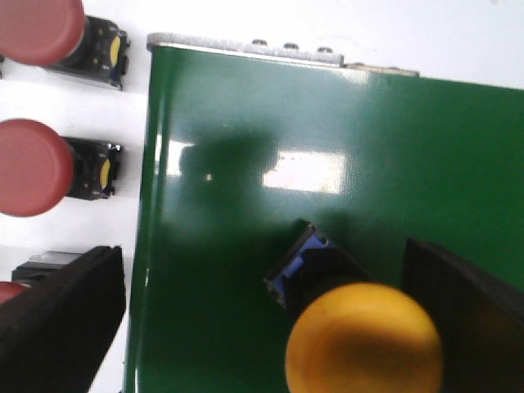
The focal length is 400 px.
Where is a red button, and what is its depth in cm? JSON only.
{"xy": [37, 169], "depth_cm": 15.6}
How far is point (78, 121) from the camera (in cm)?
22.7
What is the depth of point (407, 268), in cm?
10.4
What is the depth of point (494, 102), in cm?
17.0
